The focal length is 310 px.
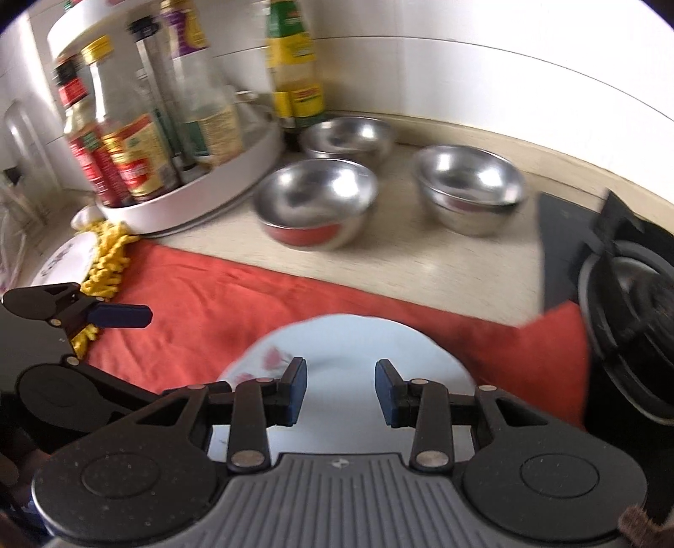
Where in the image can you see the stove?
[632, 295]

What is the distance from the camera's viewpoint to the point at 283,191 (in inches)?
11.83

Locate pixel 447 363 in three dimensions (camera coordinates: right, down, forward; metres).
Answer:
(0.068, 0.045, 0.185)

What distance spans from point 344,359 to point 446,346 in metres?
0.074

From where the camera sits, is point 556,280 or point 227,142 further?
point 227,142

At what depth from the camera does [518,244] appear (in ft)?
0.926

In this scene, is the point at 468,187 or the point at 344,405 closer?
the point at 344,405

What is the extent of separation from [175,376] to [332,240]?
6.79 inches

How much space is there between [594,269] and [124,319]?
1.370 ft

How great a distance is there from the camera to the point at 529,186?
1.129ft

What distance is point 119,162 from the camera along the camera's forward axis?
0.262 m

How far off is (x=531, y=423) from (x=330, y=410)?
144 millimetres

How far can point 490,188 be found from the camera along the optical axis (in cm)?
28.5

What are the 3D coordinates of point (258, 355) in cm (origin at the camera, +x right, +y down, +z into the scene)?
(-5.4, 4.3, 20.7)

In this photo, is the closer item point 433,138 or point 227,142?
point 227,142

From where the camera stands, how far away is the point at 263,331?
0.802 feet

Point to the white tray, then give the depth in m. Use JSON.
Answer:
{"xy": [236, 186], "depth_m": 0.346}

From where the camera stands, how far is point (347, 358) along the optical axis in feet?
0.687

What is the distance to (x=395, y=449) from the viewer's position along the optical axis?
0.169 meters
